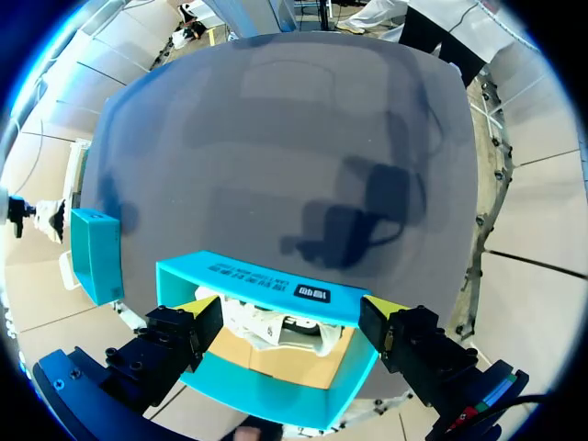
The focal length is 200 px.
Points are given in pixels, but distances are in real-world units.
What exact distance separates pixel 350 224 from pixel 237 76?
1.510 ft

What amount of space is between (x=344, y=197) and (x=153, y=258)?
1.704ft

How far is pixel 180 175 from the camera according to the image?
0.417m

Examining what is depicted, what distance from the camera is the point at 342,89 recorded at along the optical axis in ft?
1.107

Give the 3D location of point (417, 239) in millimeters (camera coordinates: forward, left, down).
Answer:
(321, -243, 28)

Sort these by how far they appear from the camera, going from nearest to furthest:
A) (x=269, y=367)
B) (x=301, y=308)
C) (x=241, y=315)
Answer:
(x=301, y=308), (x=241, y=315), (x=269, y=367)

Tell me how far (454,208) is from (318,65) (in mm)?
443

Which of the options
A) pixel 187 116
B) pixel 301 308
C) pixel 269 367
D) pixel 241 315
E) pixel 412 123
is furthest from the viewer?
pixel 187 116

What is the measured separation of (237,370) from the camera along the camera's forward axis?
37.4 centimetres

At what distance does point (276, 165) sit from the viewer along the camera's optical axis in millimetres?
369

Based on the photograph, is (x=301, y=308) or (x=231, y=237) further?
(x=231, y=237)

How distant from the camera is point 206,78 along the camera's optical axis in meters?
0.402

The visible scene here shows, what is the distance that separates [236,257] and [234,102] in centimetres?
36.3

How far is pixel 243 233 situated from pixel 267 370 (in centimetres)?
34.6

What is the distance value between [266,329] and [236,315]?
0.062 metres

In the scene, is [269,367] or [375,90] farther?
[269,367]

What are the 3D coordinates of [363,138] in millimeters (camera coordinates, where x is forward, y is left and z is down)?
(335, -139, -169)

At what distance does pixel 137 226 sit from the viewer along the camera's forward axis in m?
0.459

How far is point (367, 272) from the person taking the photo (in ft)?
1.122

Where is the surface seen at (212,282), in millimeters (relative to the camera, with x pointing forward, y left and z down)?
(259, 116, 84)

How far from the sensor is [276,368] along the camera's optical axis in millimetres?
377

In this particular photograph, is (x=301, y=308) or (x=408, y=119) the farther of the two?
(x=408, y=119)

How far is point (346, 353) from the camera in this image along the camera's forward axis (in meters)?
0.341
